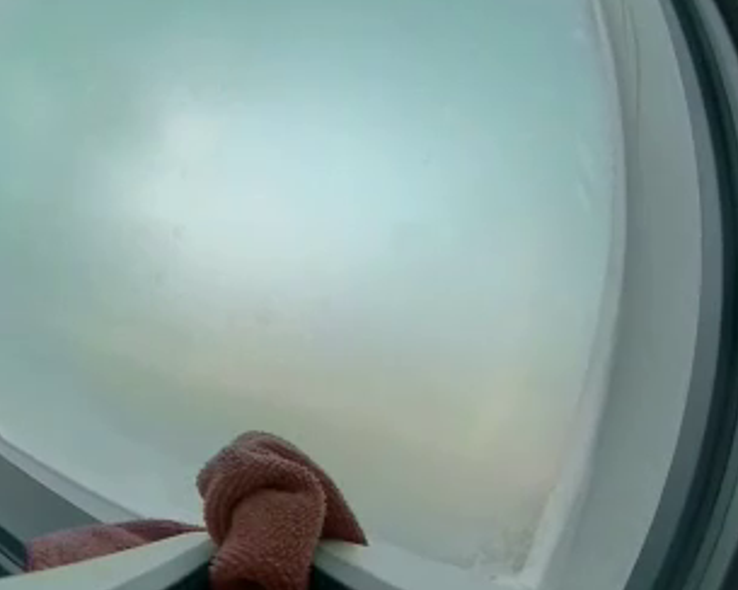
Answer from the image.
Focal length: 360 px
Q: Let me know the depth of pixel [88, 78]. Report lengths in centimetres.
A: ~17.4cm
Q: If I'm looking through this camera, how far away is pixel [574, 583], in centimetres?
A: ~10.3cm
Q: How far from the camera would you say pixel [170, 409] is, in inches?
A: ~5.1in
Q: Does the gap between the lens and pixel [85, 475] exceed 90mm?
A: yes
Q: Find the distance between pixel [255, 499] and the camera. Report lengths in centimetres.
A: ~8.2cm
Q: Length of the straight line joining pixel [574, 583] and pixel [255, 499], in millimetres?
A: ~117mm
